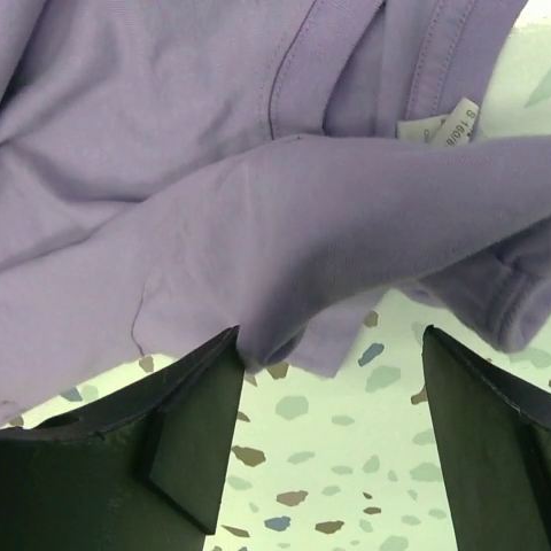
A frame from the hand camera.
Question: what is distance of the lavender cloth located at 160,194 to the camera
Answer in a sentence.
Answer: The depth is 7.5 inches.

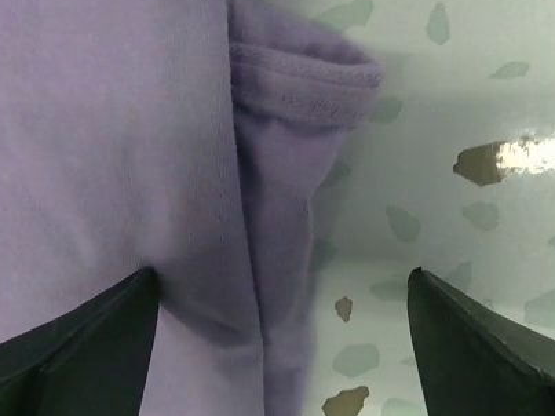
Question: what is distance of the lavender cloth located at 65,117 to the camera
Answer in a sentence.
Answer: The depth is 5.3 inches.

